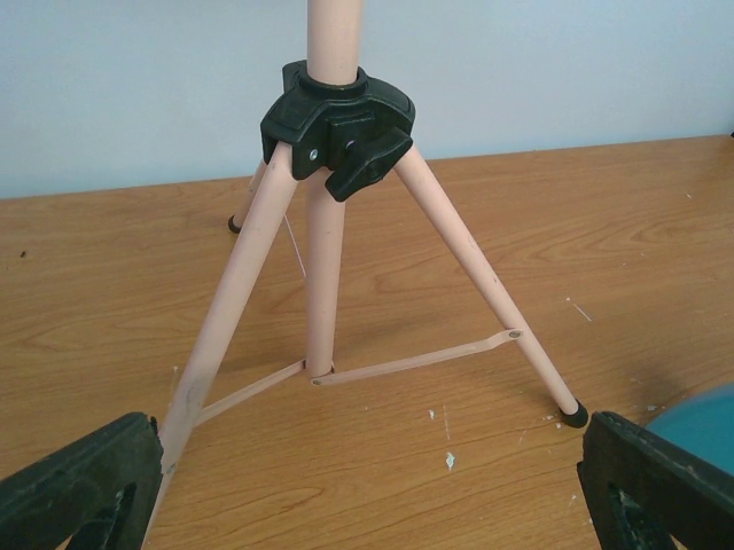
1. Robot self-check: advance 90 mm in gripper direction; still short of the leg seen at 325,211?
Yes.
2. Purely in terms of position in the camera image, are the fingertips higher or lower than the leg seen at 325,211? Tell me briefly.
In the camera image, the fingertips appear lower than the leg seen at 325,211.
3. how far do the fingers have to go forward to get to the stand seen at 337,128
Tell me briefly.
95 mm in the pointing direction.
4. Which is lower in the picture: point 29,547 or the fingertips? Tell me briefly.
In the picture, point 29,547 appears lower than the fingertips.
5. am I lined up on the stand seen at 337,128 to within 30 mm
No.
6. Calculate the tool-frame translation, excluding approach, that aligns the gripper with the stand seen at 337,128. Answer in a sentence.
It's 12 mm left and 52 mm up.
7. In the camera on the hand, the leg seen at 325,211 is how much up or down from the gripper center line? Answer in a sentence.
I'd say 11 mm up.
